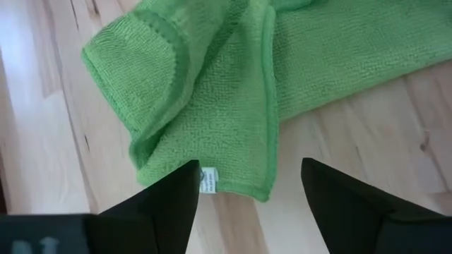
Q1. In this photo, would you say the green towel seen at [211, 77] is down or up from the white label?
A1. Up.

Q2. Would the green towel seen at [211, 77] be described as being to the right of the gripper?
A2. No.

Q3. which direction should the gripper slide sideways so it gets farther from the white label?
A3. Right.

